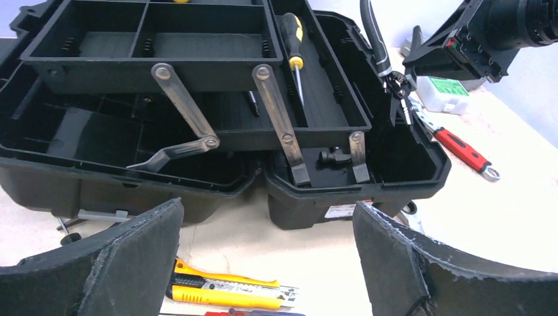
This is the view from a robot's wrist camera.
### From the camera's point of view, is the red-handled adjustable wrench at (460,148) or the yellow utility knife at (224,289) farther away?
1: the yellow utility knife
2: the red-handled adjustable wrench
2: the red-handled adjustable wrench

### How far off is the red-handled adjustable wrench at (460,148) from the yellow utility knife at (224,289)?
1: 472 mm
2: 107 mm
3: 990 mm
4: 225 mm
1: 472 mm

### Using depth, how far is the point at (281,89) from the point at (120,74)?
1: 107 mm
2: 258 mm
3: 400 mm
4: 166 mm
4: 166 mm

